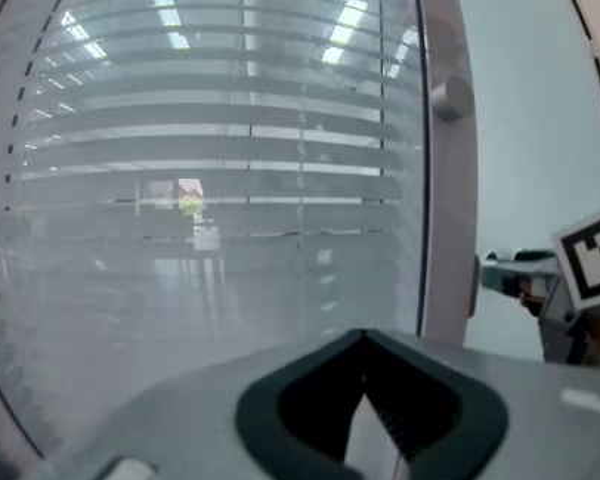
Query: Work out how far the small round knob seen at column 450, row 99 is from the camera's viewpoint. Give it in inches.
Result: 4.5
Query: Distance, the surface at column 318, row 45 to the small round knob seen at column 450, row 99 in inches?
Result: 3.9
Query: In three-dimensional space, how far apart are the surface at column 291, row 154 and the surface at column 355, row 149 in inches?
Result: 1.6
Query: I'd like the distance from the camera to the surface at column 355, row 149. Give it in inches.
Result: 5.2
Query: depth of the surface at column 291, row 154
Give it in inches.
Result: 5.0
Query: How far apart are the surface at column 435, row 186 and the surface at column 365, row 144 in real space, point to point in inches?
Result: 2.3
